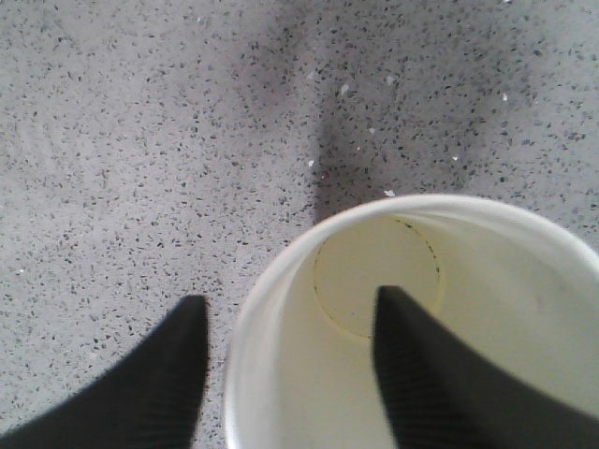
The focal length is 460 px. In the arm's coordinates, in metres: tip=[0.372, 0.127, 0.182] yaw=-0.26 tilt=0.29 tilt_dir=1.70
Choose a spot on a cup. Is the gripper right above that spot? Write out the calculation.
Cup: pixel (504, 276)
Spot straight below the gripper: (299, 284)
Error right in the image: about 0.063 m
Error up in the image: about 0.007 m
Image right, in the arm's axes = (cos(yaw), sin(yaw)) = (cos(-0.26), sin(-0.26)) = (0.966, -0.257)
Image up, in the arm's axes = (-sin(yaw), cos(yaw)) = (0.257, 0.966)
Move = error right * image right + error up * image up = 0.063 * (0.966, -0.257) + 0.007 * (0.257, 0.966) = (0.063, -0.009) m
New position = tip + move = (0.372, 0.127) + (0.063, -0.009) = (0.435, 0.118) m
Length of the move = sqrt(0.063^2 + (-0.009)^2) = 0.064 m
Lined up (within 0.02 m)? 0.064 >= 0.02, so no
